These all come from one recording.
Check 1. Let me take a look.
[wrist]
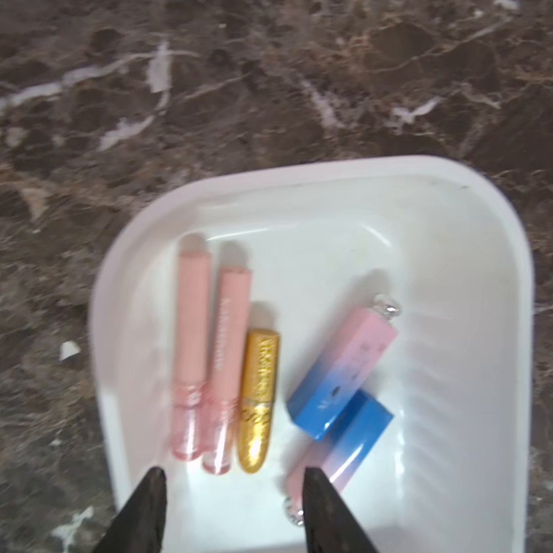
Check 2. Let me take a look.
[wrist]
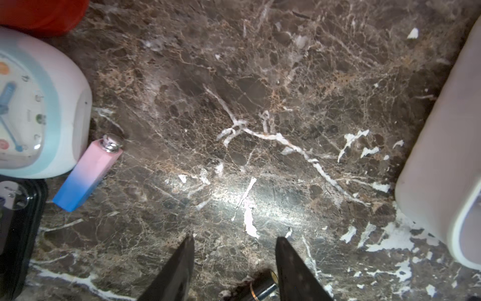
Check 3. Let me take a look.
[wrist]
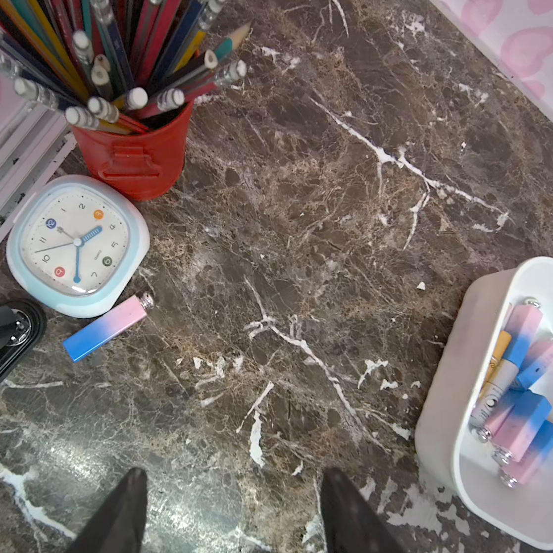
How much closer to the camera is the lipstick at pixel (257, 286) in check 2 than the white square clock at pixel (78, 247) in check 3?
4.6 cm
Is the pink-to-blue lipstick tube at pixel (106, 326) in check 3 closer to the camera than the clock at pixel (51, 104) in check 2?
no
